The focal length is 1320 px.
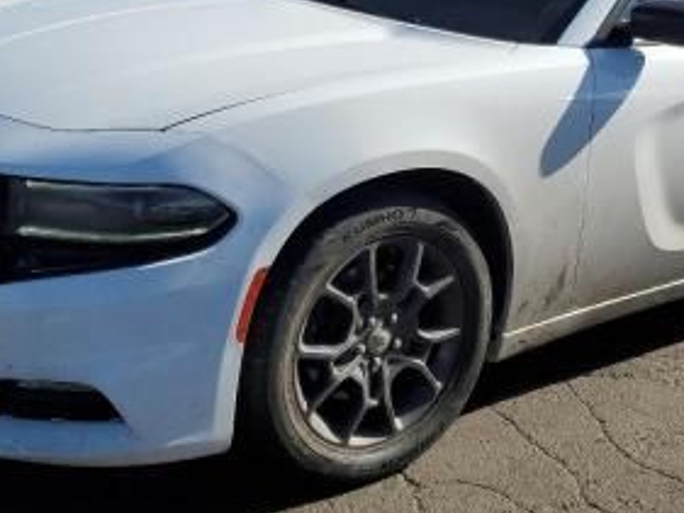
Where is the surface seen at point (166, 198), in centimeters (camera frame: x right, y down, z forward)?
(-38, -13, 292)

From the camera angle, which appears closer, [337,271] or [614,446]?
[337,271]

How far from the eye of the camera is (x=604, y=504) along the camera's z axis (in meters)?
3.41

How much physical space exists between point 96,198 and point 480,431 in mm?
1401

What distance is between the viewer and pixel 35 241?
294 centimetres

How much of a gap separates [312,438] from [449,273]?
0.55 metres

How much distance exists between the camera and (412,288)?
3.35 metres

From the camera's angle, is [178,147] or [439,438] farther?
[439,438]

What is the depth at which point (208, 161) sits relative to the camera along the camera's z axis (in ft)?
9.63

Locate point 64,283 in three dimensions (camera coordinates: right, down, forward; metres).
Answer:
(-0.59, 0.06, 2.88)

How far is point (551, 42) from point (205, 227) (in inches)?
49.5

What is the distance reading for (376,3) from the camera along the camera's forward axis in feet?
13.0

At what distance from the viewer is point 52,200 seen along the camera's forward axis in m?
2.92

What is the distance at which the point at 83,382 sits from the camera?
9.53 ft

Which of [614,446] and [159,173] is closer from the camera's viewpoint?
[159,173]

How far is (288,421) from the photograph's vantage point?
10.3 ft

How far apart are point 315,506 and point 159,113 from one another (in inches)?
41.4

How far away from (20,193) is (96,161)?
18cm

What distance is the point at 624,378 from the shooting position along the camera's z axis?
4.15 meters

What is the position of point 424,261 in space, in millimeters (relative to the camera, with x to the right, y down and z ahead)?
(211, 12, 3370)

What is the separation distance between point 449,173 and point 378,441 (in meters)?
0.70
